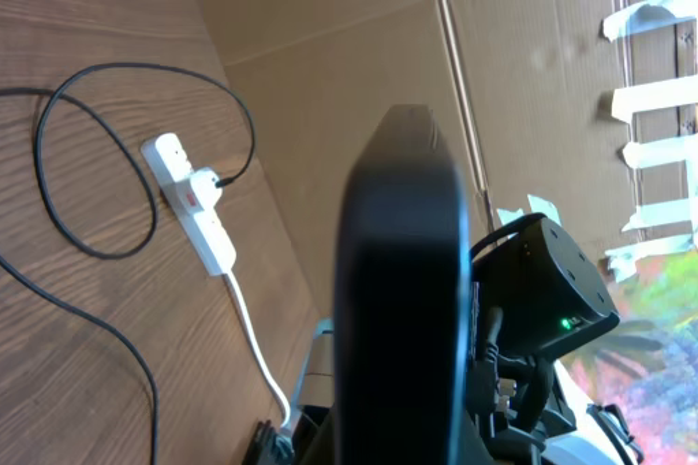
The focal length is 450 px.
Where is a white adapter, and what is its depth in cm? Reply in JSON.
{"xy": [189, 185], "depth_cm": 57.1}
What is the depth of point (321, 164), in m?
0.941
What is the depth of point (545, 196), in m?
0.943
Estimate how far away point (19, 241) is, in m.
0.375
